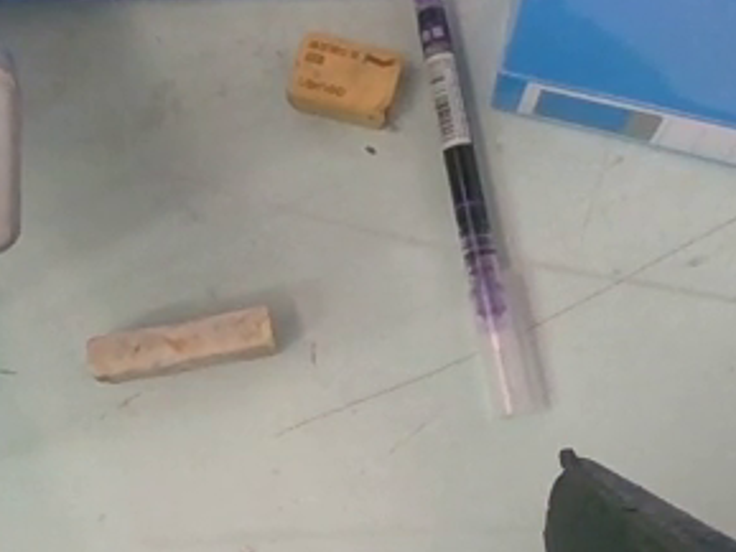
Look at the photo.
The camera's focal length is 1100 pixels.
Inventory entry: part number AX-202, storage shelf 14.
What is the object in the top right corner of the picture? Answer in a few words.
A blue box-like object
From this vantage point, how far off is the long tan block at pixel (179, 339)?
0.31 m
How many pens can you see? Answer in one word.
One
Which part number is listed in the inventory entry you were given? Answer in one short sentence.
The part number is AX-202.
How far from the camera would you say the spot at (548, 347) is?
0.34 m
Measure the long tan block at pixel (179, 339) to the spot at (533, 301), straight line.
0.11 m
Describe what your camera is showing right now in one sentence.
A pale, scratched surface holds two tan blocks, a purple and black pen with a clear end, and a blue box-like object, with a dark gripper tip at the lower right.
